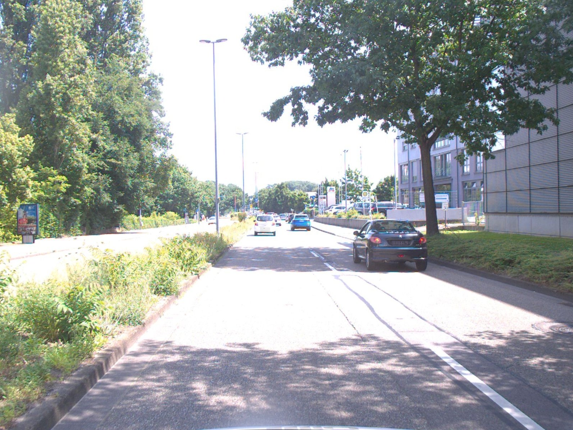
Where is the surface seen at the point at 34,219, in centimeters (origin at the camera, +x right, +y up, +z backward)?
(-1576, -24, -3597)

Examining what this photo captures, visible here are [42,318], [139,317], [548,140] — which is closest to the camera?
[42,318]

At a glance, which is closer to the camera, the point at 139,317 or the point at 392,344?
the point at 392,344

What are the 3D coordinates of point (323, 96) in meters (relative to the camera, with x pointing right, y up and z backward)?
(1.19, 3.64, -18.59)

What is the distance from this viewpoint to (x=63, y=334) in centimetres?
616

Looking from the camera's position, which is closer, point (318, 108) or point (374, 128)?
point (318, 108)

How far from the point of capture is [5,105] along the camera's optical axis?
48.5m

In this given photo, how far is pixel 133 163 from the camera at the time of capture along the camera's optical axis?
170ft

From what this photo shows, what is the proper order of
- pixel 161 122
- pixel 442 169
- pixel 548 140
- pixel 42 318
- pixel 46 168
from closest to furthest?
pixel 42 318
pixel 548 140
pixel 46 168
pixel 161 122
pixel 442 169

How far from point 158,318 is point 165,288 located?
181cm

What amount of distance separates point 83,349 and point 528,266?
34.8ft

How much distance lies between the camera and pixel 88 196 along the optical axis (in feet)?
155

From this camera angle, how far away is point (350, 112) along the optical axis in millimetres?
19330

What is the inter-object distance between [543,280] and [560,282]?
594 mm

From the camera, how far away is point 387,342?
7.04m

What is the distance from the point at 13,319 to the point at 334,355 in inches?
147

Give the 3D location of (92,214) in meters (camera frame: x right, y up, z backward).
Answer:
(-17.24, 0.04, -51.39)

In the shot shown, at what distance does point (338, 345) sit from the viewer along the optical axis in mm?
6835

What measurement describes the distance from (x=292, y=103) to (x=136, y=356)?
636 inches

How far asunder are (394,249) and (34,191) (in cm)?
3257

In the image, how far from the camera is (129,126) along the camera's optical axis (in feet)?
169

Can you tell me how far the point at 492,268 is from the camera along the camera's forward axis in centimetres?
1453

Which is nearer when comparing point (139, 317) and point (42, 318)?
point (42, 318)
